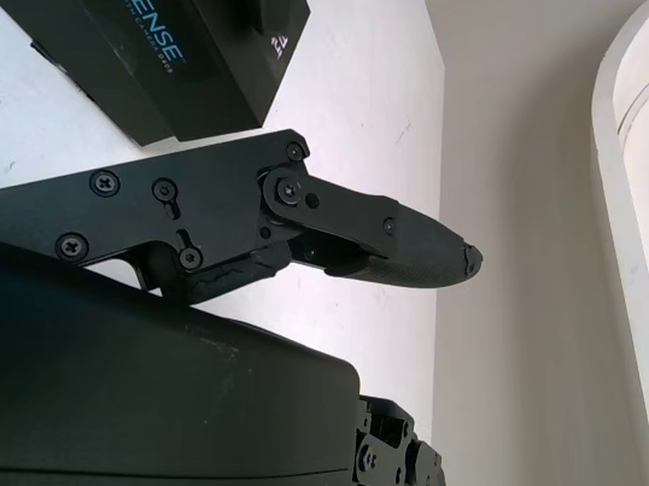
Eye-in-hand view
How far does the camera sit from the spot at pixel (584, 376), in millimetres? Depth: 533 mm.
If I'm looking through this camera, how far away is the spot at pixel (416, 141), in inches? Close to 24.5 in.
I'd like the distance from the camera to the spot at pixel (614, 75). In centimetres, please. Roughly 57.6 cm from the viewpoint.
